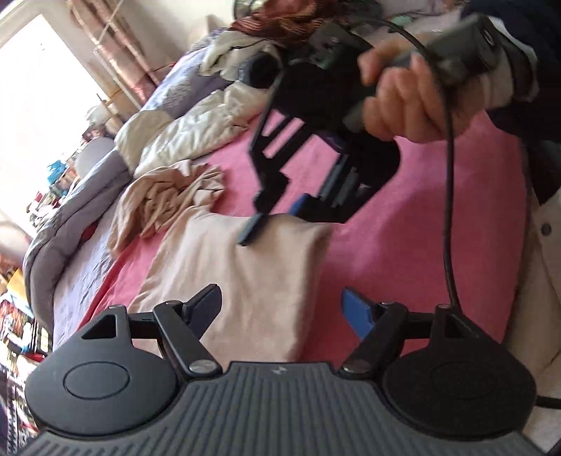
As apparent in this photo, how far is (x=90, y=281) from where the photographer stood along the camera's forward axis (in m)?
0.553

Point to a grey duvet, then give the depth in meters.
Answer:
(70,218), 0.778 meters

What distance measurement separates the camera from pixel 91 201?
830 mm

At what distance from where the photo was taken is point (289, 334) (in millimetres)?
172

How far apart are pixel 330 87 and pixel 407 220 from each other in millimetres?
130

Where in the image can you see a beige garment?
[252, 280]

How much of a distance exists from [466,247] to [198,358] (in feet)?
0.650

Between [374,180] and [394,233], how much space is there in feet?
0.159

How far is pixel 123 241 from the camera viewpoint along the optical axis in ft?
1.621

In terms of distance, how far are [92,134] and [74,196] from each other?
5.500 feet

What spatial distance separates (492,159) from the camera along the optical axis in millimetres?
197

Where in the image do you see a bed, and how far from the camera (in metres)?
[414,245], 0.194 metres

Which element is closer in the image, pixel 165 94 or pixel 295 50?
pixel 295 50

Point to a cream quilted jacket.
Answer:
(189,129)

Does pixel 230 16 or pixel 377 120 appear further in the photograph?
pixel 230 16

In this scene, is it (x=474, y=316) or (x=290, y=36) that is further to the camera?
(x=290, y=36)

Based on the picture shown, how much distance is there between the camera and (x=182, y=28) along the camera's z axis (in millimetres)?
1732

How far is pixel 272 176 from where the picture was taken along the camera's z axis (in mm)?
198

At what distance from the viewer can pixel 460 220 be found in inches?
7.21

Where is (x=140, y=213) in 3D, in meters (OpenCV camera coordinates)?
(-0.298, -0.032, 0.492)

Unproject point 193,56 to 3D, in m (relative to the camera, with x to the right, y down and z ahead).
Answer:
(-0.503, -0.976, 1.193)
